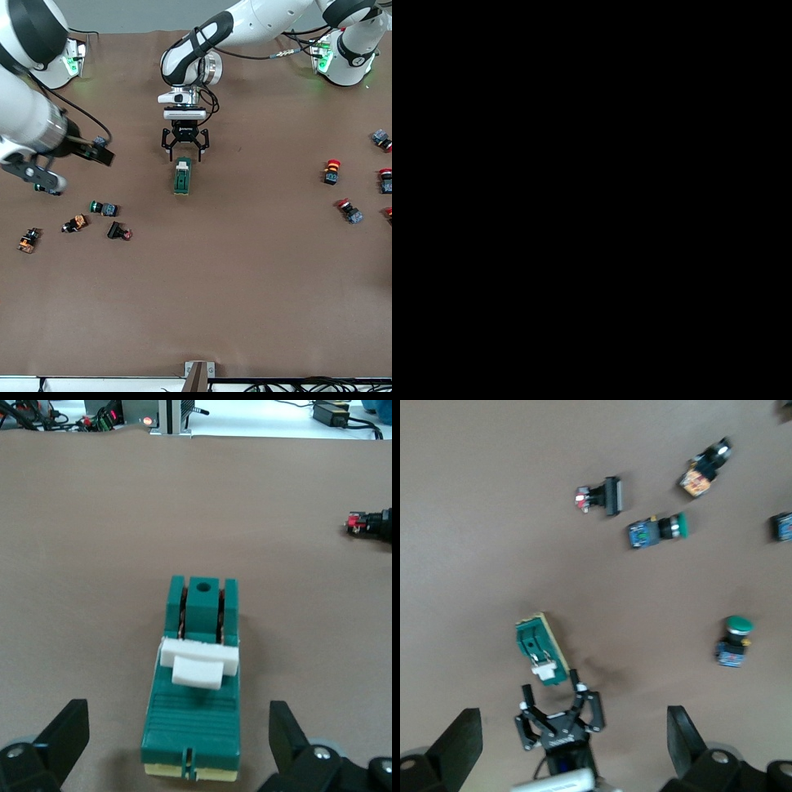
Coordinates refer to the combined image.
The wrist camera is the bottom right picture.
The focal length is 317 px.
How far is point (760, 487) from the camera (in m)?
0.426
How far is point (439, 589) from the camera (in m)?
0.516
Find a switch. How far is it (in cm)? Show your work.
Position in the image: (541, 644)
Endpoints: (525, 619), (557, 684)
Apparent size = sqrt((557 - 525)^2 + (684 - 619)^2) = 72 px
Real size: about 12.1 cm
Distance = focal length * real size / apparent size = 317 * 12.1 / 72 = 53.3 cm
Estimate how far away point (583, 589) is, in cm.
49.8
